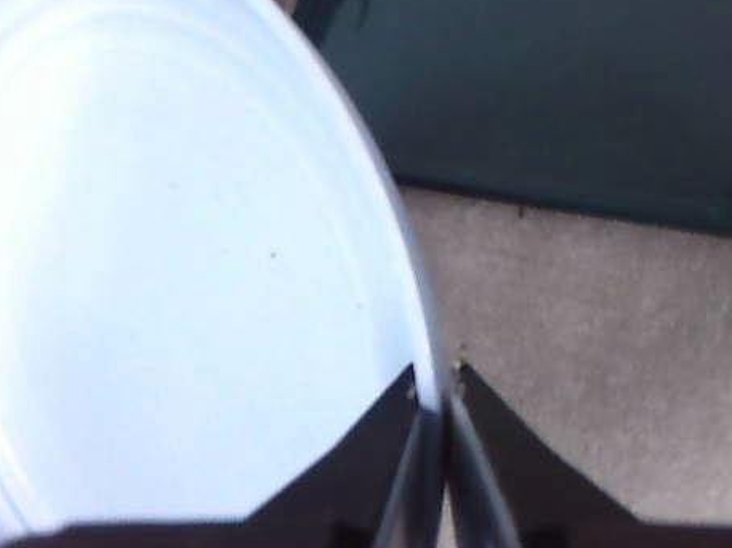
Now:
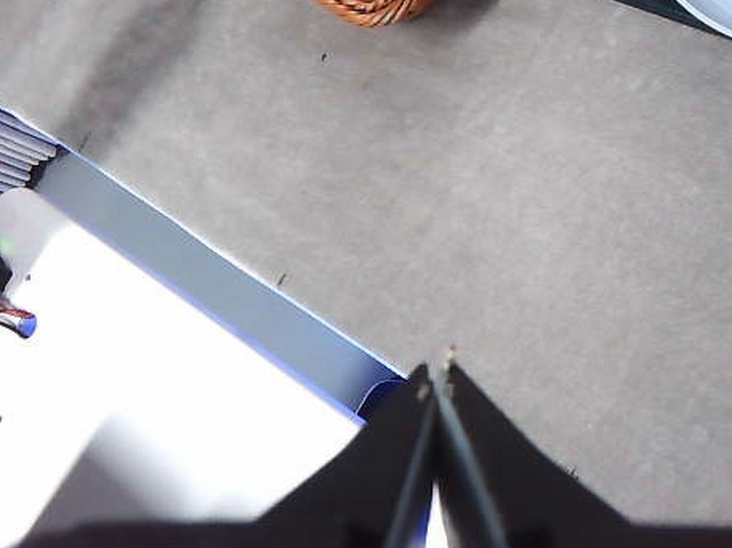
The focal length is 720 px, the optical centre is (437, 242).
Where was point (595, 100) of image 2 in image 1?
hidden
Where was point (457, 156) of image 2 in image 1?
hidden
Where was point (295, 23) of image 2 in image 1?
out of view
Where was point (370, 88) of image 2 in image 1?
hidden
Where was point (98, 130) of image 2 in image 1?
out of view
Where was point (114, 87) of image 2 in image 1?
out of view
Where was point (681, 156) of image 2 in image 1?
hidden
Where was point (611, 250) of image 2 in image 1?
hidden
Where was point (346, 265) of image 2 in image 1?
out of view
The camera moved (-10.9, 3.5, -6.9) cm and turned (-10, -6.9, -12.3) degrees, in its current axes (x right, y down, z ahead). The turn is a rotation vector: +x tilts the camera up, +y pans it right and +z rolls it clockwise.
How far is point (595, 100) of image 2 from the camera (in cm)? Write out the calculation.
In image 1: hidden, so can't triangulate
Estimated depth ≈ 42.3 cm
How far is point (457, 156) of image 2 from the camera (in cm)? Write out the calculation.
In image 1: hidden, so can't triangulate
Estimated depth ≈ 44.8 cm
